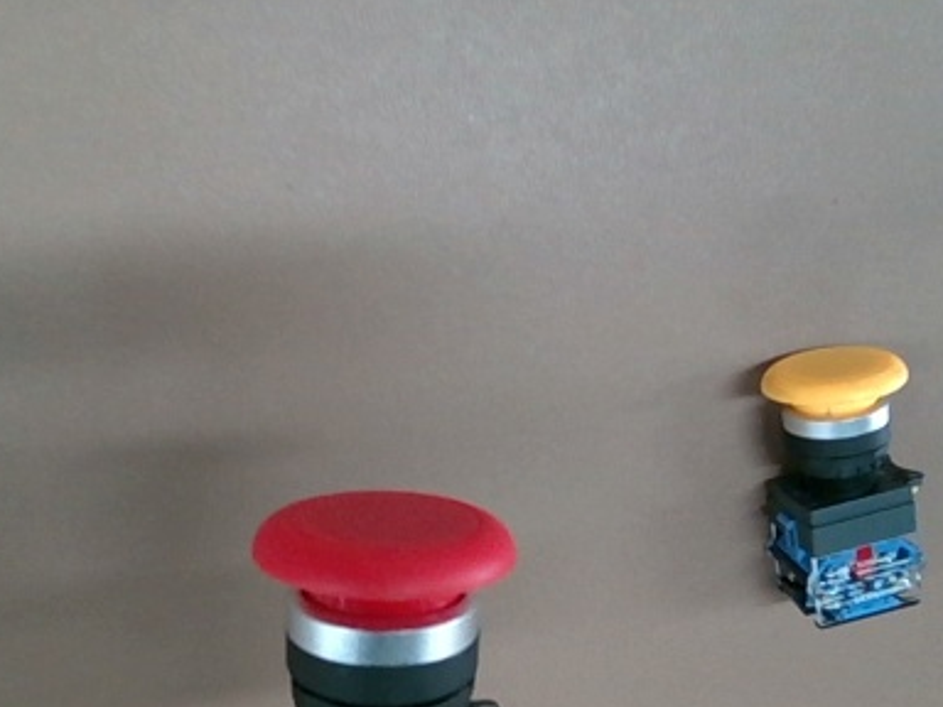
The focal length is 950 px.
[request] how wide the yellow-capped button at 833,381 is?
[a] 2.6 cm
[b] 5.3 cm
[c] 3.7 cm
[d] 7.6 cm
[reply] [c] 3.7 cm
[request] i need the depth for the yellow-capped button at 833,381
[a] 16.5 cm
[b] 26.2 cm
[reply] [b] 26.2 cm
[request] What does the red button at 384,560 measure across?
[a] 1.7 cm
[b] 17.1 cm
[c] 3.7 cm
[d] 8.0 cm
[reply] [c] 3.7 cm
